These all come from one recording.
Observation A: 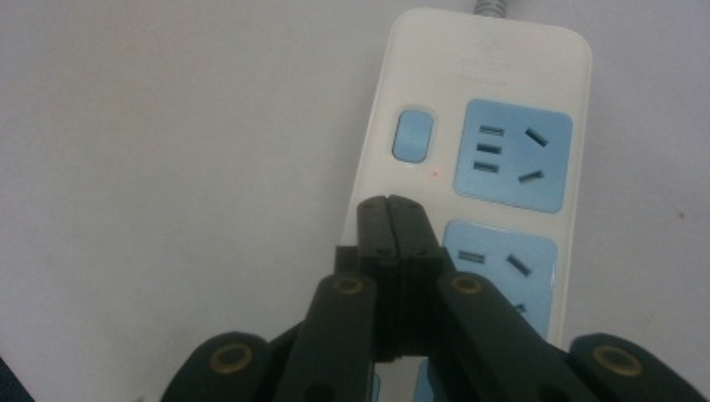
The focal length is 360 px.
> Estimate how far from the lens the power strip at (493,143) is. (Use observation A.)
The distance between the lens and the power strip at (493,143) is 11.9 centimeters.
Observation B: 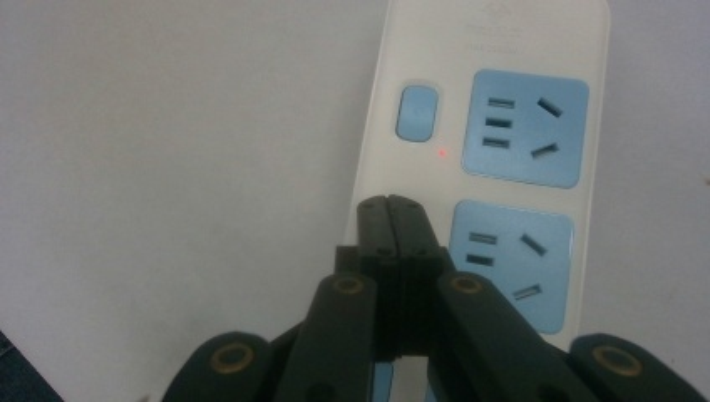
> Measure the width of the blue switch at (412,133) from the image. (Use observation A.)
In reality, the blue switch at (412,133) is 1.2 centimeters wide.
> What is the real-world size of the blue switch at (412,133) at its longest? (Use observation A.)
Taking its longest dimension, the blue switch at (412,133) measures about 1.8 centimeters.
